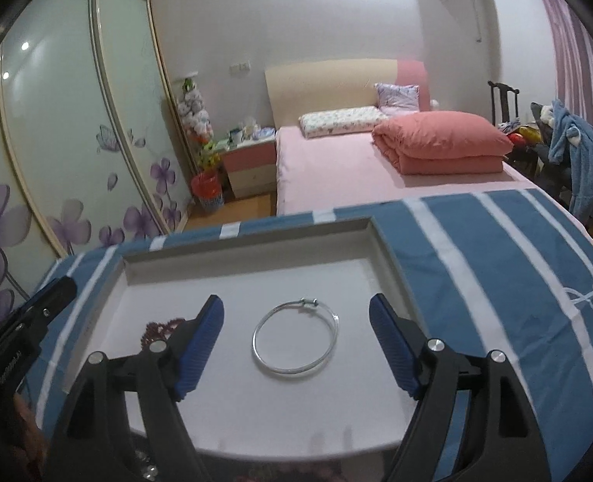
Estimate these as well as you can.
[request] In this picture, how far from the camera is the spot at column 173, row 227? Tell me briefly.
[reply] Close to 164.7 cm.
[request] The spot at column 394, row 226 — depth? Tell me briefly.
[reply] The depth is 26.7 cm.
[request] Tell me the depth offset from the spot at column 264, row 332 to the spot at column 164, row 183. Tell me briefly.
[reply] Roughly 138.6 cm farther from the camera.
